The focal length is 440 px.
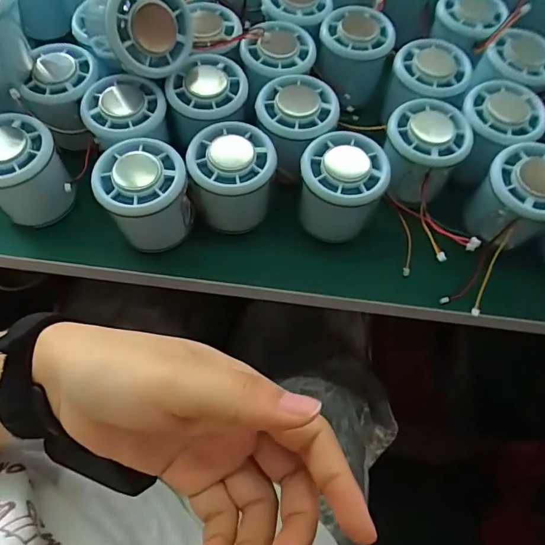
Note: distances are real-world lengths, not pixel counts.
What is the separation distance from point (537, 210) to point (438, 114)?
0.091 m

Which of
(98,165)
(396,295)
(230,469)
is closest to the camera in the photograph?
(230,469)

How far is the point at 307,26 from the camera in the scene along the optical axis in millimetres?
345

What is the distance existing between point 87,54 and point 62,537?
0.315 m

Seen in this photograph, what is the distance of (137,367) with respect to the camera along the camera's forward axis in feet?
0.573

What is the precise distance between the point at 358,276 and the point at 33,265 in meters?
0.233

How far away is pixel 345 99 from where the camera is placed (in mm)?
357

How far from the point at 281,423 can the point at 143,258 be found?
0.188 meters

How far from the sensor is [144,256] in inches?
12.22

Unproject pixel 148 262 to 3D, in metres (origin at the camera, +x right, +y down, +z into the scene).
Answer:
(-0.087, -0.007, 0.310)

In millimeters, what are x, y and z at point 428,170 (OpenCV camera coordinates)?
(105, -69, 300)

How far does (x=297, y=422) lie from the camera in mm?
159

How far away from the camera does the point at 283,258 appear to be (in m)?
0.315

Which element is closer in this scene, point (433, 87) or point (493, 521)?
point (433, 87)

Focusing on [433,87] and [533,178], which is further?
[433,87]

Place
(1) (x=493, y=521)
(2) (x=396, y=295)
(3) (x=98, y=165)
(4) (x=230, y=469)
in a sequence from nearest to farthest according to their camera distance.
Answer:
(4) (x=230, y=469) → (3) (x=98, y=165) → (2) (x=396, y=295) → (1) (x=493, y=521)

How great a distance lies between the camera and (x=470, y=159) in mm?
316

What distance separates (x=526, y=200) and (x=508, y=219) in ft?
0.053

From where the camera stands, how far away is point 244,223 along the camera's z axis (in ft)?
1.032

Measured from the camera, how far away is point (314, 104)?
0.999 ft

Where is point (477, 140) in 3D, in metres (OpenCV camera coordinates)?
(0.143, -0.092, 0.307)

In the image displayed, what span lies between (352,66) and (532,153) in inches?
5.66

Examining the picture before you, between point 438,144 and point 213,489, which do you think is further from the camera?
point 438,144
